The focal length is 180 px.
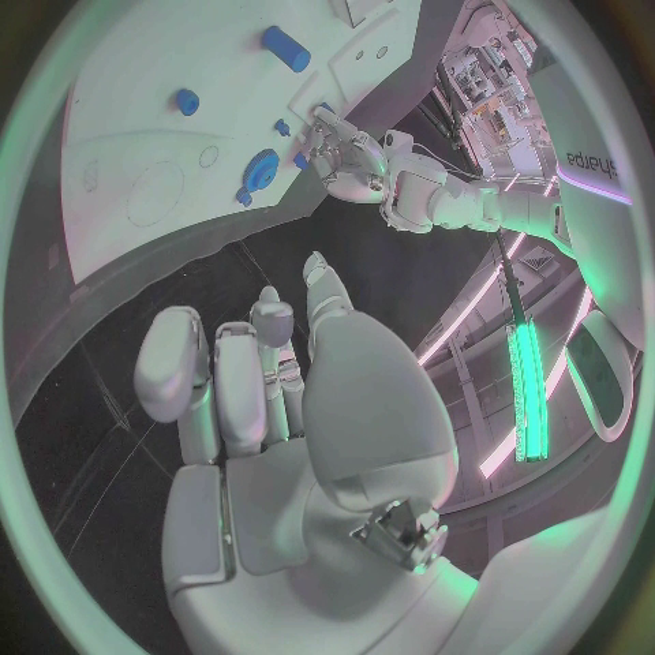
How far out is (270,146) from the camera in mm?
209

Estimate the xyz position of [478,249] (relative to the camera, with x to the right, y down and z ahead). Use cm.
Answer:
(133.1, -53.3, 116.6)

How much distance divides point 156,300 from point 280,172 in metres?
0.556

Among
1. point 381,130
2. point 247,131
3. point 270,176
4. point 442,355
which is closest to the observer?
point 247,131

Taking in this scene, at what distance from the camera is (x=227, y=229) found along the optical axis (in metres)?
0.311

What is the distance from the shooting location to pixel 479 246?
1.160 metres

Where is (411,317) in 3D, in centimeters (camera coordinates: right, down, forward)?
(63.6, -5.8, 120.6)

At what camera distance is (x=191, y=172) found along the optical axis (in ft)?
0.448

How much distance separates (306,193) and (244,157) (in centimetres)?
36.2

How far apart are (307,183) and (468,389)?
2720mm

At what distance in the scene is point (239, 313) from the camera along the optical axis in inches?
29.66

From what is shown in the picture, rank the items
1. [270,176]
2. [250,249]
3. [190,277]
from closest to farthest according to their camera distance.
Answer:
[270,176] → [190,277] → [250,249]

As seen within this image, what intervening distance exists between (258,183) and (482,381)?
3142mm

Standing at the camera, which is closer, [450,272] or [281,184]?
[281,184]

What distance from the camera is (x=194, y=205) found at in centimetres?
17.9

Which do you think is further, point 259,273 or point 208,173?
point 259,273

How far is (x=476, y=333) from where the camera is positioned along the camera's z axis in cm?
268.2

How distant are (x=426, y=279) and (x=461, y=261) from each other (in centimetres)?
41.3

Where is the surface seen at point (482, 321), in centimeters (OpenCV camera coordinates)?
(302.6, -9.3, 266.7)

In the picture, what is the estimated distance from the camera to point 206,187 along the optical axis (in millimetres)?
174

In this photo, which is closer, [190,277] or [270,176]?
[270,176]

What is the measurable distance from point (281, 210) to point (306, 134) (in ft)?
0.807

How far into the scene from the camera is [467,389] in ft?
6.484
